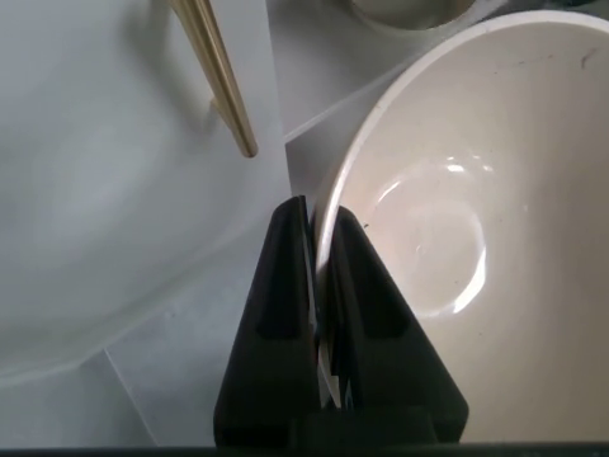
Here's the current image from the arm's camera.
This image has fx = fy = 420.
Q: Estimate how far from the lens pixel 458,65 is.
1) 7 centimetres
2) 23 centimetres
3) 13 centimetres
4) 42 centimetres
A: 3)
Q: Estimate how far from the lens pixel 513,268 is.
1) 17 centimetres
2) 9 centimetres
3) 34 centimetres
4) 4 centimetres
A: 1)
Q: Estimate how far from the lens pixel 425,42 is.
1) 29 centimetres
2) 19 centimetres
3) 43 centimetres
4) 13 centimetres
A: 3)
